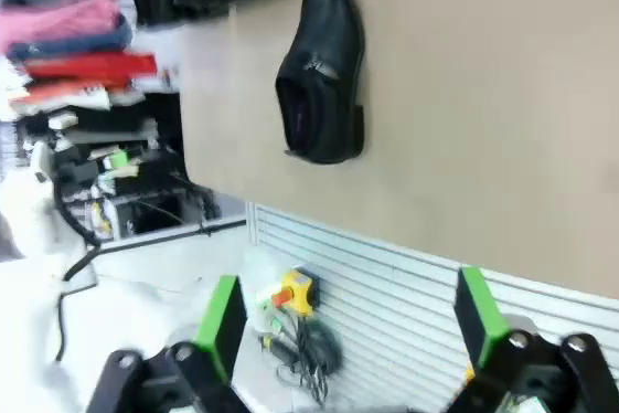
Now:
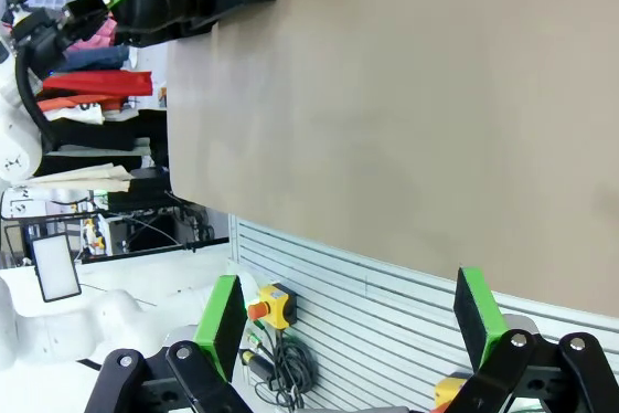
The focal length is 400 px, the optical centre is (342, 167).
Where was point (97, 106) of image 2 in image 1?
[102, 90]
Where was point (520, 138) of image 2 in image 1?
[565, 135]
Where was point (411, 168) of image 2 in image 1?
[452, 160]
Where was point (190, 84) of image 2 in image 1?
[205, 69]
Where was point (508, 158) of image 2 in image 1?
[552, 153]
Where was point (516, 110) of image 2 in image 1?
[562, 108]
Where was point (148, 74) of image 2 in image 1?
[152, 56]
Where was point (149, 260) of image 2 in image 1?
[162, 246]
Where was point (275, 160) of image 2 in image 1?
hidden
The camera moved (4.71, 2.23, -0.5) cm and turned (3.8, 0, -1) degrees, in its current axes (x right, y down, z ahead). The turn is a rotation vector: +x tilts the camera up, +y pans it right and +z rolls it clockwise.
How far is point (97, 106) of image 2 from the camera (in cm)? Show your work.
Same point in image 1: (102, 90)
Lens distortion: too large to triangulate
Estimated depth ≈ 169.1 cm
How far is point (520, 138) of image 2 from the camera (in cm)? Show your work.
Same point in image 1: (565, 135)
Lens distortion: too large to triangulate
Estimated depth ≈ 34.7 cm
